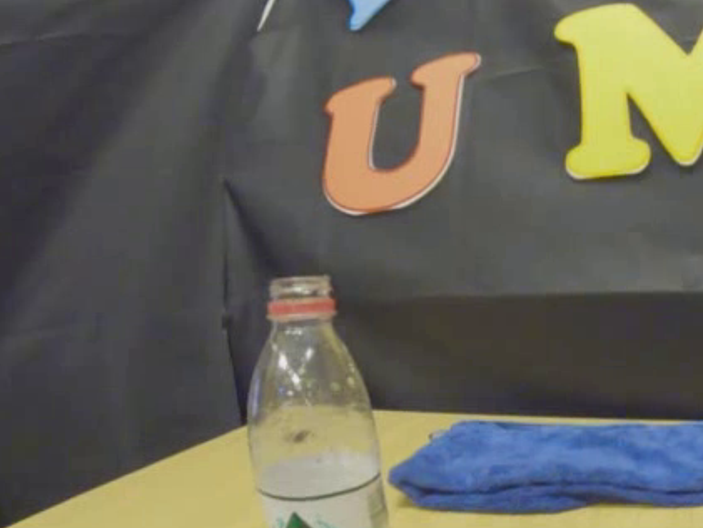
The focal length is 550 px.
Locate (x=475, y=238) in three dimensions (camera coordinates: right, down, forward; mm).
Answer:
(170, -41, 744)

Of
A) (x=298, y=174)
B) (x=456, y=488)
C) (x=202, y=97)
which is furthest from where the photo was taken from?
(x=202, y=97)

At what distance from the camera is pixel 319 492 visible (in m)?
0.21

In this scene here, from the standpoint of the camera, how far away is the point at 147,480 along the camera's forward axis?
2.085ft

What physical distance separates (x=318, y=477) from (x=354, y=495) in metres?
0.02

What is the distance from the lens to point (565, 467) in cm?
40.5

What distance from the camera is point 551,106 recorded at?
0.70 metres

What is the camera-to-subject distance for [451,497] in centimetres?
41.5

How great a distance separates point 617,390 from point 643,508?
0.28m

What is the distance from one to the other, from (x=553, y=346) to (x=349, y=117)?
0.61m

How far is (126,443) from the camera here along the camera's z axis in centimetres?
90.4

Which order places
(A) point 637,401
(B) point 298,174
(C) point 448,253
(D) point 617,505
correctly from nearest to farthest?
(D) point 617,505
(A) point 637,401
(C) point 448,253
(B) point 298,174

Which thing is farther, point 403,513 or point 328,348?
point 403,513

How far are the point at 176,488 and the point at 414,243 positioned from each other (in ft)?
1.66

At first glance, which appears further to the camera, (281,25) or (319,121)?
(281,25)

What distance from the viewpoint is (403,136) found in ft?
2.89

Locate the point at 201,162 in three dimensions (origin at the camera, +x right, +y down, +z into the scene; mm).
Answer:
(-335, -250, 1111)

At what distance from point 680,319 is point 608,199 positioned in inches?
7.72

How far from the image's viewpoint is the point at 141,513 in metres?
0.51

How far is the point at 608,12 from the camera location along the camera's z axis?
0.66m

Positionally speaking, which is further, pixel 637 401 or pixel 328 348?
pixel 637 401

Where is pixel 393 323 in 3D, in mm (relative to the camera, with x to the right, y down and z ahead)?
(65, 103, 827)

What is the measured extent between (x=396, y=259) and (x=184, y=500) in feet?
1.60
